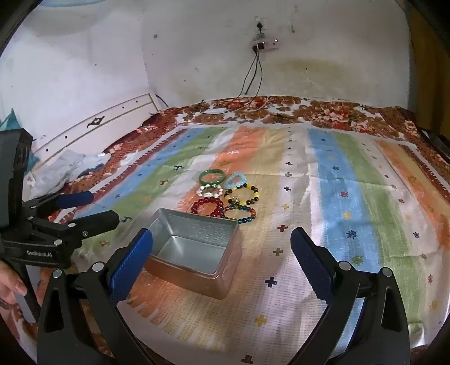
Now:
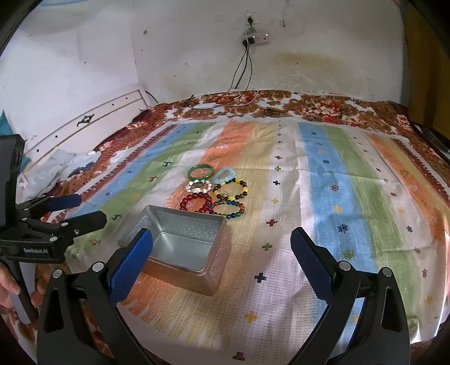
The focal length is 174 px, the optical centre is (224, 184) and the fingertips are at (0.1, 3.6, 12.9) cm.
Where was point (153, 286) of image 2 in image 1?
[163, 289]
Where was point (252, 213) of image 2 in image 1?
[263, 218]
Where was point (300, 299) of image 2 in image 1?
[309, 303]
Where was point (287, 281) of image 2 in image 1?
[297, 285]
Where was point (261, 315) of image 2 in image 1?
[271, 318]
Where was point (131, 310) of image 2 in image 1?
[140, 312]
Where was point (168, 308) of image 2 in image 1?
[178, 310]
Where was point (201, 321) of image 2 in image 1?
[211, 324]
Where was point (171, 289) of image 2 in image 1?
[181, 292]
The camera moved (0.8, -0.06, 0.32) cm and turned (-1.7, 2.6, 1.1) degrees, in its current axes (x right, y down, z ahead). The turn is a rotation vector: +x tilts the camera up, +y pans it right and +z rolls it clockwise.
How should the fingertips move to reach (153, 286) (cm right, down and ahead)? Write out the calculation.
Match in image 1: (163, 289)
Lens distortion: too large to triangulate
Depth by eye: about 21.1 cm
Right of the camera: about -10.6 cm
Down from the camera: about 15.4 cm
Offset = (right, down, depth) - fingertips = (-10.6, 15.4, 21.1) - (0.1, 3.6, 12.9) = (-10.7, 11.8, 8.2) cm
Between the fingers? no
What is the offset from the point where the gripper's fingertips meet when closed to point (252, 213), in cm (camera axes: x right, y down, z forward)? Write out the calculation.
Match in image 1: (263, 218)
Lens distortion: small
Corrected for the turn = (263, 218) rotated by (1.7, -2.6, -1.1) degrees = (255, 212)
Shift in x = 255 - 252 = 3 px, too small to triangulate
Depth by eye: about 32.4 cm
Right of the camera: about 5.3 cm
Down from the camera: about 5.6 cm
Offset = (right, down, depth) - fingertips = (5.3, 5.6, 32.4) - (0.1, 3.6, 12.9) = (5.2, 2.0, 19.5) cm
Between the fingers? no
